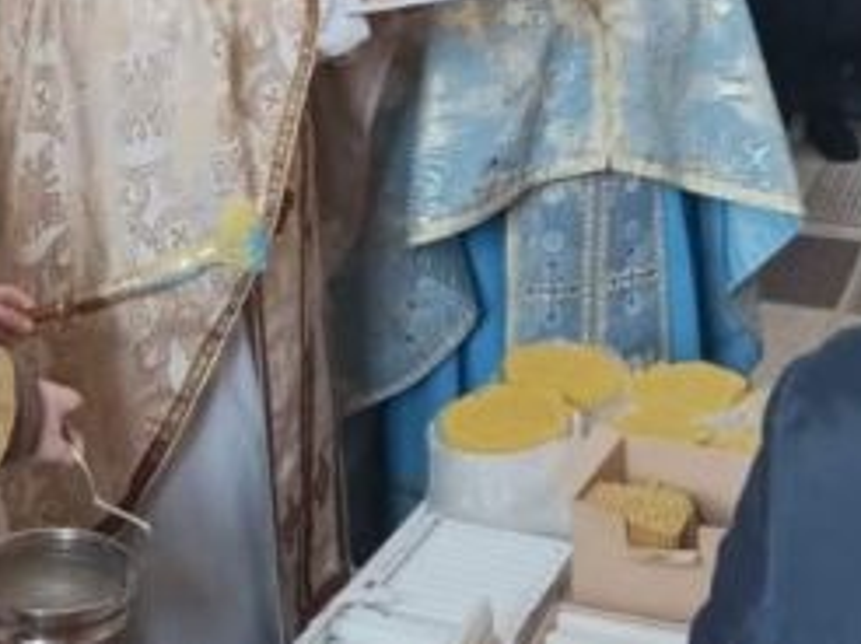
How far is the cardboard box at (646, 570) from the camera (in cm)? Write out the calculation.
Edge pixels: (673, 442), (638, 617)
True span ≈ 16.4 cm
Apparent span = sqrt((673 - 638)^2 + (617 - 442)^2) = 178 px
Focal length ≈ 2470 px
Distance = focal length * true span / apparent span = 2470 * 16.4 / 178 = 227.6 cm
